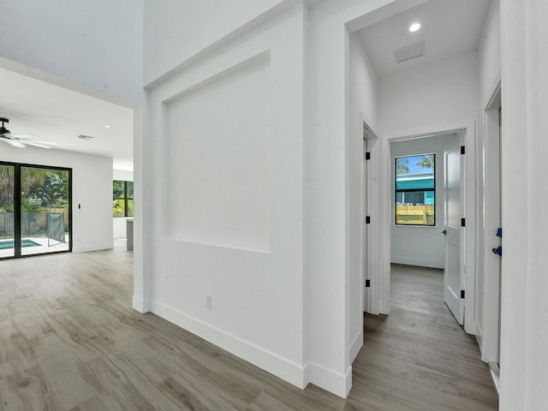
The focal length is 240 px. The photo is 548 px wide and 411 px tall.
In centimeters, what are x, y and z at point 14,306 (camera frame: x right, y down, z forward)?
(-328, 127, 305)

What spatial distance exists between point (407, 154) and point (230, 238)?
4.65 metres

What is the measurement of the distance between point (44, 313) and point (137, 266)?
1143 mm

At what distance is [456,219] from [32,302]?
17.6ft

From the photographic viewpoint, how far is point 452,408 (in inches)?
58.9

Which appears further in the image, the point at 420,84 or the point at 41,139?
the point at 41,139

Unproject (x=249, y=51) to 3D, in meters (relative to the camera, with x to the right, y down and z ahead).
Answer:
(-0.20, -1.25, 1.96)

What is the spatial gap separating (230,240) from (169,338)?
1.13 meters

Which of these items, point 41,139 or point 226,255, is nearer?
point 226,255

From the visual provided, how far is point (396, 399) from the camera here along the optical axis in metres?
1.56

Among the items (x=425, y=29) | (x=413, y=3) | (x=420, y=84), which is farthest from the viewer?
(x=420, y=84)

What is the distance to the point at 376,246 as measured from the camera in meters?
2.84

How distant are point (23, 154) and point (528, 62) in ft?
28.2

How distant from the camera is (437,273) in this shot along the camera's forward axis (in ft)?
14.8

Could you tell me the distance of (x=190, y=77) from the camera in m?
2.44

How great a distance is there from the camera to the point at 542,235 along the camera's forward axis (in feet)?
3.03

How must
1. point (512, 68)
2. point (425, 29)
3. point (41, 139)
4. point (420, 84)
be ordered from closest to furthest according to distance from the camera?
point (512, 68) < point (425, 29) < point (420, 84) < point (41, 139)

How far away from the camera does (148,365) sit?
191cm

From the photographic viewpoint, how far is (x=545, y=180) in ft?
2.99

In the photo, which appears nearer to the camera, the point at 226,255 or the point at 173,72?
the point at 226,255

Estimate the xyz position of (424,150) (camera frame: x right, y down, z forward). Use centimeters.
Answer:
(313, -115, 504)

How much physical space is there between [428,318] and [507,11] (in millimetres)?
2774

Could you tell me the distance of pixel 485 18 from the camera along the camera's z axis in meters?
2.03
